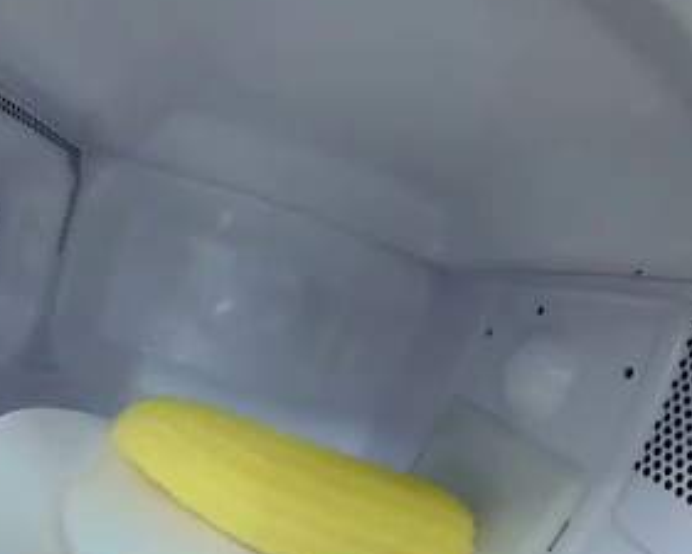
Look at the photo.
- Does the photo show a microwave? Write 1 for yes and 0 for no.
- 1
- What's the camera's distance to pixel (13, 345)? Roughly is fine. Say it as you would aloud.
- Eighteen centimetres
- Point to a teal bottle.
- Not in view
